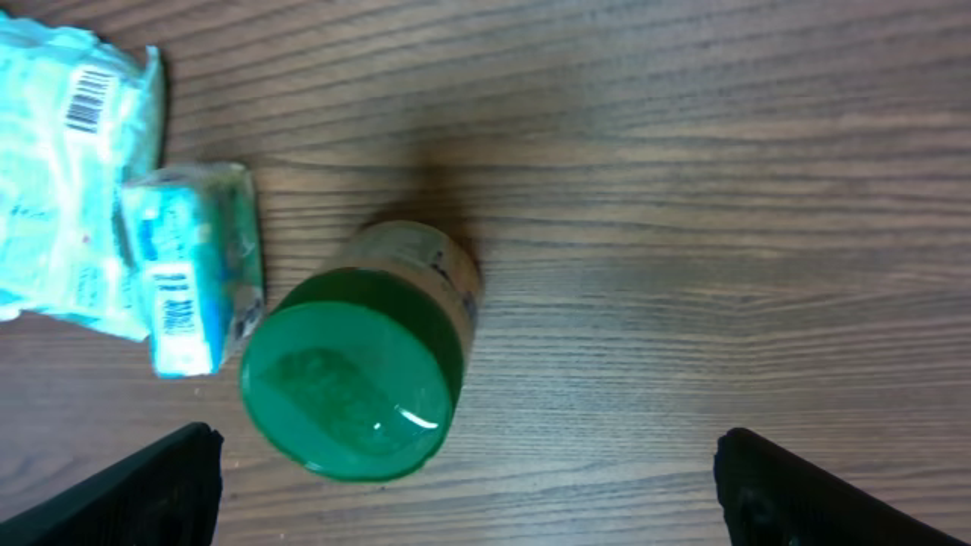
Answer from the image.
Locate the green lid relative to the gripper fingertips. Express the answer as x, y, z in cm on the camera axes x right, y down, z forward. (-3.8, -0.5, 4.8)
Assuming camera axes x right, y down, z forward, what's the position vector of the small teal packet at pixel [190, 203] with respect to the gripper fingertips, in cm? (-10.0, -5.8, 7.4)
